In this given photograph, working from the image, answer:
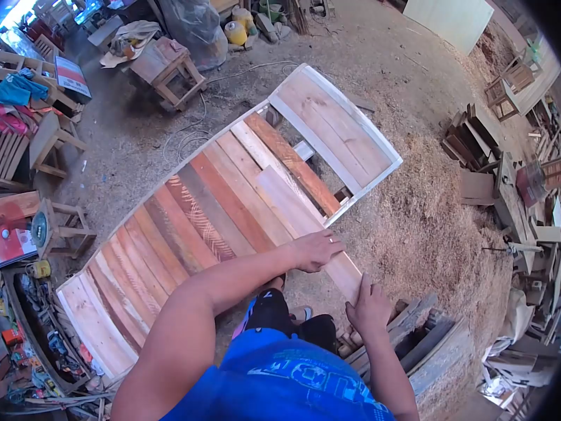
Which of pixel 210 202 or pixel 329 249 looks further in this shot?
pixel 210 202

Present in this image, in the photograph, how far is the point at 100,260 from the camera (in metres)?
0.792

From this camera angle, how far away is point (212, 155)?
86.1cm

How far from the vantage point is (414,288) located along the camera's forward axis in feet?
3.650

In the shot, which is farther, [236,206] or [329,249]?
[236,206]

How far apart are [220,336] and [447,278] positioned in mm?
1469

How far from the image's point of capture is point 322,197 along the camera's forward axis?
865mm

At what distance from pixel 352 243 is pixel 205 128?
121.2cm

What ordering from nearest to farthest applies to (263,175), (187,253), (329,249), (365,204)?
(329,249) < (263,175) < (187,253) < (365,204)

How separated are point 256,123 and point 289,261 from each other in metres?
0.670

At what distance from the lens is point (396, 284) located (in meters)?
1.172

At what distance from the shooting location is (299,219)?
0.614m

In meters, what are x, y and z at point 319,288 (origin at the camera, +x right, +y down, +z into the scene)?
(0.244, 0.473, 1.250)

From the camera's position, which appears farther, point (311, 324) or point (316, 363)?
point (311, 324)

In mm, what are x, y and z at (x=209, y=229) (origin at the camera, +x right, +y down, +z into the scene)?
(-283, 77, 833)

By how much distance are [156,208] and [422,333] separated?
1.434 meters

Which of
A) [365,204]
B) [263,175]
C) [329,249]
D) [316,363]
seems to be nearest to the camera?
[316,363]

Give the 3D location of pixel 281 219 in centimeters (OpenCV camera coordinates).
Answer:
(0.5, 3.5, 86.3)

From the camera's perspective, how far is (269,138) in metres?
0.871

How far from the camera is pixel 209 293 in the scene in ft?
1.003

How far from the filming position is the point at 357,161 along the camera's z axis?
2.735 feet

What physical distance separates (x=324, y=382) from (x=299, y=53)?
1.973 metres

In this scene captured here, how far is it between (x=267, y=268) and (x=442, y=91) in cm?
257.4
